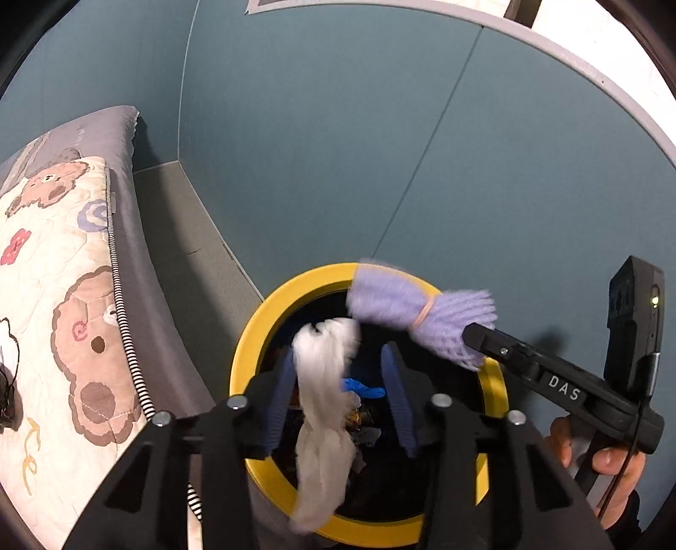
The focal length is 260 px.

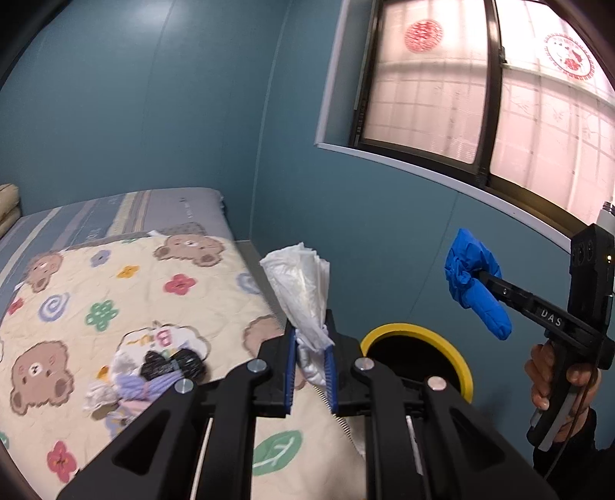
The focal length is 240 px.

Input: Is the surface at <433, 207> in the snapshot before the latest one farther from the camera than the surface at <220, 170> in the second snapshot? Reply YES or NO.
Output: NO
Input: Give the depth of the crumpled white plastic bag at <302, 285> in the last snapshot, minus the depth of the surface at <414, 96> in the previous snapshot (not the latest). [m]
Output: -0.160 m
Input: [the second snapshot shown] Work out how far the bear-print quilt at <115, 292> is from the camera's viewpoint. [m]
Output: 0.446 m
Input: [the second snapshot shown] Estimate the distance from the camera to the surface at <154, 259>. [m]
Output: 0.580 m
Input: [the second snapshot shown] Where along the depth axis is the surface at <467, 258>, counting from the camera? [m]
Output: 0.180 m
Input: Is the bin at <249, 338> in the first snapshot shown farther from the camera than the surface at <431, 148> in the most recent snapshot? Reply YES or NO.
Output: NO
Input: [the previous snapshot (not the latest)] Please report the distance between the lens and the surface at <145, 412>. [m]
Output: 0.146 m
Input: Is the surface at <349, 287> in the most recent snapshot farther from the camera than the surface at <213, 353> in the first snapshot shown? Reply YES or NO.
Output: YES
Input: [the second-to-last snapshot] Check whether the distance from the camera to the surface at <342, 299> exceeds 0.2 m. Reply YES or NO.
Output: YES
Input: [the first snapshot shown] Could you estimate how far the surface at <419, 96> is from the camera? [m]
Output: 0.252 m
